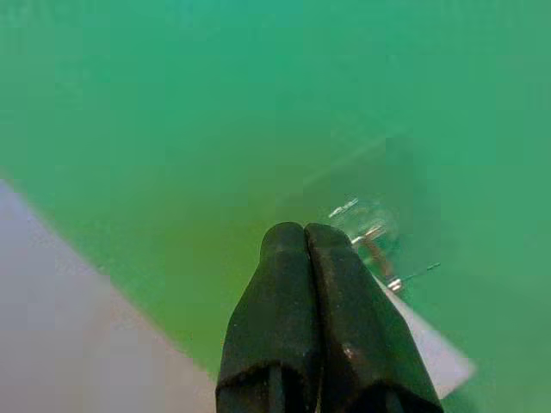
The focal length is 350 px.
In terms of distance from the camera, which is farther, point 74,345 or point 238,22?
point 74,345

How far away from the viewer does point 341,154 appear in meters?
0.112

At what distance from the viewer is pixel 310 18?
0.103m

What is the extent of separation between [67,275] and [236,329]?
4.12 inches

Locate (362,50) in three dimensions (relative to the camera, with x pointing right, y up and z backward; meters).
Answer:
(0.025, 0.047, -0.105)

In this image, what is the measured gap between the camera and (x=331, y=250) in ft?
0.247

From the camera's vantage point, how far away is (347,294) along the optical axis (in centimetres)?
6.3

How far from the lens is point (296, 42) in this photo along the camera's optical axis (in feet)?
0.341

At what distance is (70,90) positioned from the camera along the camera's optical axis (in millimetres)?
106

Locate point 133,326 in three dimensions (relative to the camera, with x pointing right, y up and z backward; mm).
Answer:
(-61, -51, -147)

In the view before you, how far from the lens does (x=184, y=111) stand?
4.27 inches

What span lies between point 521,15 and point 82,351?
8.06 inches

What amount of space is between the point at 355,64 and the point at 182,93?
0.053 m

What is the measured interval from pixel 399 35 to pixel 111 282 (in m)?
0.135

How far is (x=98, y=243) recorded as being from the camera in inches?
5.10

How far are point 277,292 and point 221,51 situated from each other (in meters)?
0.075

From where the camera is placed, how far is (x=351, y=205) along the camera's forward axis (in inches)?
4.58

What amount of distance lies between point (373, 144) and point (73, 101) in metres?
0.094

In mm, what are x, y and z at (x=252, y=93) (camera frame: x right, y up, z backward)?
(-8, 34, -107)

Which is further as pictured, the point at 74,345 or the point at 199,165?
the point at 74,345

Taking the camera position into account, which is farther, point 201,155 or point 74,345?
point 74,345
